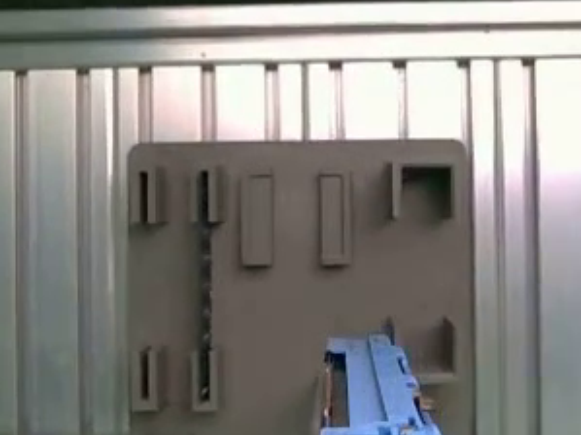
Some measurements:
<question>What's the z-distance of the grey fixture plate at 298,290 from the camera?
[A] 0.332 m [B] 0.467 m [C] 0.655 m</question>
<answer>[B]</answer>
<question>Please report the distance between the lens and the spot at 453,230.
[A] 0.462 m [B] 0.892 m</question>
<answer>[A]</answer>
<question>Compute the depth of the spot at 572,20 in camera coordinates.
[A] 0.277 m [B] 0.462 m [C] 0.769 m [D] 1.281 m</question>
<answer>[B]</answer>
